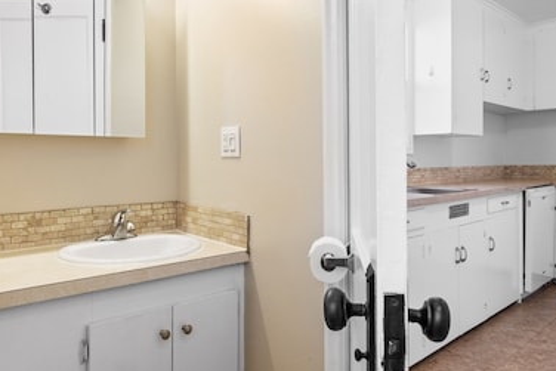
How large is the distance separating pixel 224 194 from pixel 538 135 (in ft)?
13.9

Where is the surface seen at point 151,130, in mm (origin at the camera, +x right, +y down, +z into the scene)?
(-595, -259, 1943)

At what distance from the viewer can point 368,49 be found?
26.0 inches

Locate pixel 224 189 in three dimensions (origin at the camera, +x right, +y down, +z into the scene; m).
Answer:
(-0.22, 0.02, 1.72)

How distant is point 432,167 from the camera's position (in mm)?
3603

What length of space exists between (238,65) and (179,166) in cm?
64

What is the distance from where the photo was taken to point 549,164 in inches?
181

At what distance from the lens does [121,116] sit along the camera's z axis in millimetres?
1782

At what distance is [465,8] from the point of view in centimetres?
331

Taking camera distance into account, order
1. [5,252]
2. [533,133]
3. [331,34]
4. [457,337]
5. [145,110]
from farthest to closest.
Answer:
[533,133], [457,337], [145,110], [5,252], [331,34]

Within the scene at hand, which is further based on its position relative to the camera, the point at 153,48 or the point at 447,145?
the point at 447,145

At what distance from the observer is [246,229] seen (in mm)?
1613

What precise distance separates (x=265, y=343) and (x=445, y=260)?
134 centimetres

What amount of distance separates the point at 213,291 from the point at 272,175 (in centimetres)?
48

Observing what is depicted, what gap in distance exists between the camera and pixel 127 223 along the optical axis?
1790 mm

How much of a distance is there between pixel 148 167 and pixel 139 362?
893 millimetres

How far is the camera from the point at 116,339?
4.27ft

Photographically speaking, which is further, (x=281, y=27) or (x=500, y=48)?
(x=500, y=48)

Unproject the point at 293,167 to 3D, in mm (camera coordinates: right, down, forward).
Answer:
(49, -61, 1408)

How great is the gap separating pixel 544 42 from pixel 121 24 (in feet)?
13.9

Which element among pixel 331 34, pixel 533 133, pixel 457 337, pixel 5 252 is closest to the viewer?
pixel 331 34

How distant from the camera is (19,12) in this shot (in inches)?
59.9

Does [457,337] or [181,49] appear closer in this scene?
[181,49]
